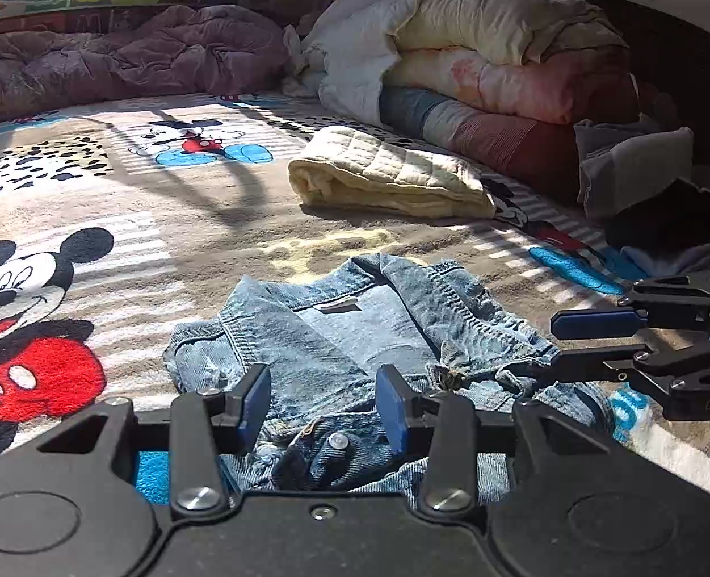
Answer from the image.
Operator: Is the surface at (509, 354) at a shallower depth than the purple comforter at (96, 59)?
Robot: yes
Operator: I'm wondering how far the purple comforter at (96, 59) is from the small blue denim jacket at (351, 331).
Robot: 123.3 centimeters
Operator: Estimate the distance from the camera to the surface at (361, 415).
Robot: 18.9 centimeters
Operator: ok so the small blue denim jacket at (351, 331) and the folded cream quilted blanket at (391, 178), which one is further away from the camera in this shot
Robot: the folded cream quilted blanket
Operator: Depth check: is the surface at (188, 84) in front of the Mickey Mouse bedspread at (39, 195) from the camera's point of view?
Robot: no
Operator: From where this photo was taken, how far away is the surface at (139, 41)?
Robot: 108.4 centimeters
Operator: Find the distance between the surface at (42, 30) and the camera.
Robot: 94.2 centimeters
